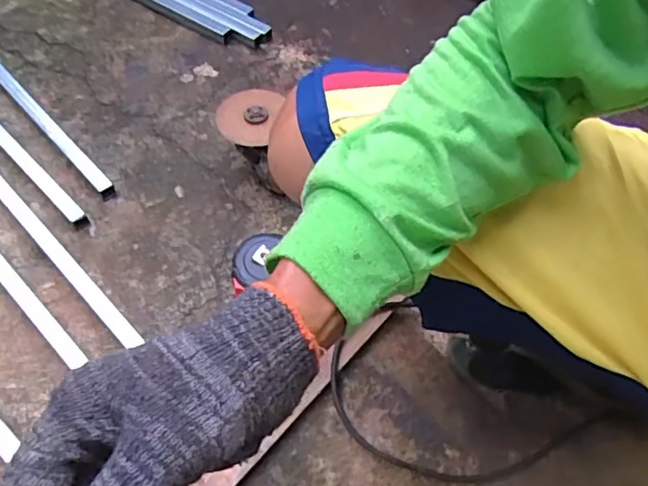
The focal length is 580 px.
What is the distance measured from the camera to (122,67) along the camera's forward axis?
0.85 meters

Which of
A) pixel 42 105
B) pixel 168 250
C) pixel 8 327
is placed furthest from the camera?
pixel 42 105

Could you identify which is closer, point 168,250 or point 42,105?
point 168,250

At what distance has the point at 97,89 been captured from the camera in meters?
0.82

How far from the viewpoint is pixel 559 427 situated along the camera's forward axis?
2.026 ft

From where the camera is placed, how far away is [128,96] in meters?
0.82

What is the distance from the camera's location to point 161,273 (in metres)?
0.67

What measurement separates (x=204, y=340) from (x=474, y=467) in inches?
17.25

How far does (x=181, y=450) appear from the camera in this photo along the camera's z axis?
0.688 feet

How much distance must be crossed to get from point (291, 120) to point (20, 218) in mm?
455

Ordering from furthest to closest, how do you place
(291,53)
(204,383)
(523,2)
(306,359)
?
(291,53)
(523,2)
(306,359)
(204,383)

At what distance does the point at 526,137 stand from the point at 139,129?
603mm

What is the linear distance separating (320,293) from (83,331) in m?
0.44

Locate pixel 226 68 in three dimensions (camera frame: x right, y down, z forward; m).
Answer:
(-0.149, -0.263, 0.870)

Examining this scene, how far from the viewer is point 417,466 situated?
0.57 metres

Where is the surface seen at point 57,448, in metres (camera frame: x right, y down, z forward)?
(-0.106, 0.081, 0.222)

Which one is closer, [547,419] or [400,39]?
[547,419]

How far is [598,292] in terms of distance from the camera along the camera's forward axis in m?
0.40

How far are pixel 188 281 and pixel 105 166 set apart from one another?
20.8 centimetres

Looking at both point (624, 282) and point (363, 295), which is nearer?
point (363, 295)

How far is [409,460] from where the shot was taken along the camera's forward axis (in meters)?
0.57

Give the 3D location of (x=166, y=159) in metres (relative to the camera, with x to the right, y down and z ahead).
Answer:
(-0.212, -0.112, 0.764)

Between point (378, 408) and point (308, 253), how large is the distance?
0.39 m
